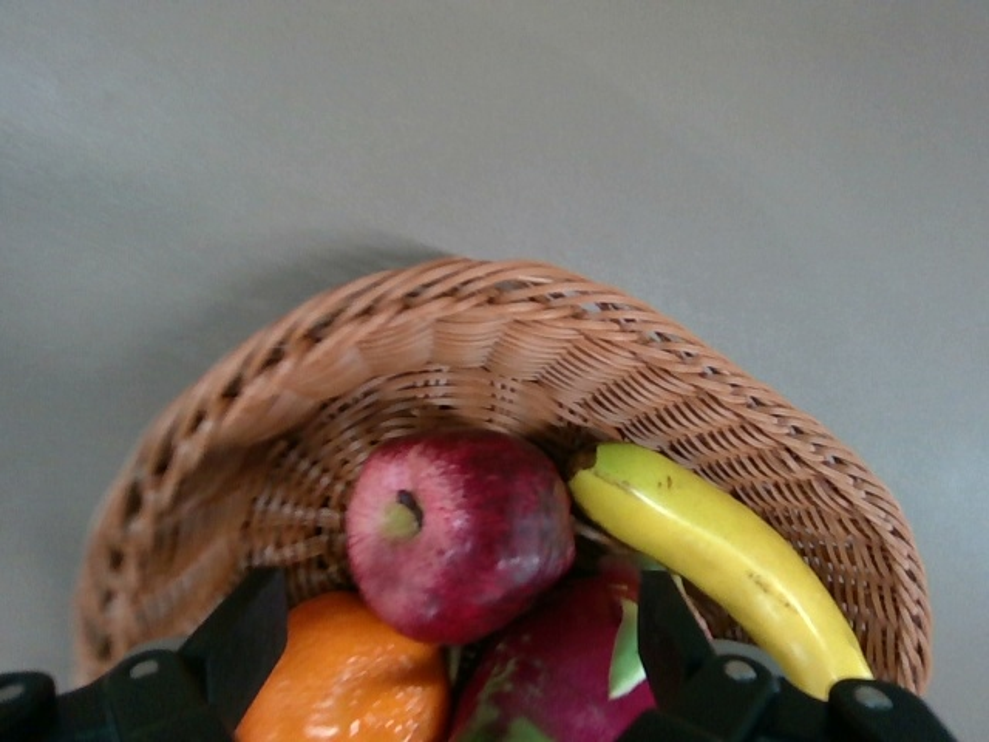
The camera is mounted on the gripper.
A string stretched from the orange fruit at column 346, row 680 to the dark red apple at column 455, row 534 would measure 6.1 centimetres.
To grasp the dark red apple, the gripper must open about 7.7 centimetres.
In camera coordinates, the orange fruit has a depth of 18.7 centimetres.
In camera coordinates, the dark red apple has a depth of 17.8 centimetres.
